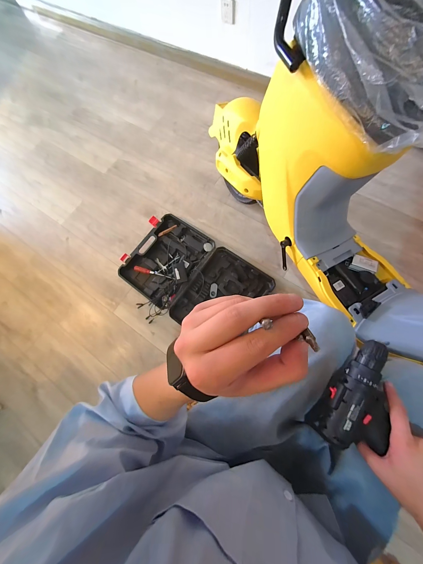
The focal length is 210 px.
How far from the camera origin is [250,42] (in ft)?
3.662

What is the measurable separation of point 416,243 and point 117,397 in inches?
50.66

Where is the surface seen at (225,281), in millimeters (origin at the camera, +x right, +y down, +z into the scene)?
(64, -1, 953)

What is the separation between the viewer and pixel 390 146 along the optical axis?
1.270 feet

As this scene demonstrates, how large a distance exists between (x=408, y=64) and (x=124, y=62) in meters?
1.886

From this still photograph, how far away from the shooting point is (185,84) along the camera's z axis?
1315 millimetres

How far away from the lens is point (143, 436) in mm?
285

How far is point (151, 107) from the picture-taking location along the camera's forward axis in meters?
1.297

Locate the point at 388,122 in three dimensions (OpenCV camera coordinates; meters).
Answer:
(0.309, -0.277, 0.357)

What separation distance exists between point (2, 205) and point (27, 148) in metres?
0.389

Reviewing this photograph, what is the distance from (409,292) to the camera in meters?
0.637

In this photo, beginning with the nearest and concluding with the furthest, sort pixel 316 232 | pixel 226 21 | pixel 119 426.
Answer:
pixel 119 426 < pixel 316 232 < pixel 226 21

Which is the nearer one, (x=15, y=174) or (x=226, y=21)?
(x=226, y=21)

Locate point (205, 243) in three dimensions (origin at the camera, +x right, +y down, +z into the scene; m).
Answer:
(-0.028, -0.188, 1.005)

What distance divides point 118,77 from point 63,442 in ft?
6.660

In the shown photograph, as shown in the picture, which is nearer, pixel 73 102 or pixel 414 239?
pixel 414 239

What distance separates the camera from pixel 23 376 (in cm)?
87.2

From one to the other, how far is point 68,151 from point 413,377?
1.789 m

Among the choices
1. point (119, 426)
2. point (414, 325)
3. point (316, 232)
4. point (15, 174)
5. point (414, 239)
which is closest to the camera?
point (119, 426)

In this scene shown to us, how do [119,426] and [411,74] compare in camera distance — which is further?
[411,74]

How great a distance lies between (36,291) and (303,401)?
119.8 cm

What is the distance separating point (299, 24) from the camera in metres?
0.413

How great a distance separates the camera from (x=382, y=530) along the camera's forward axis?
0.311 m
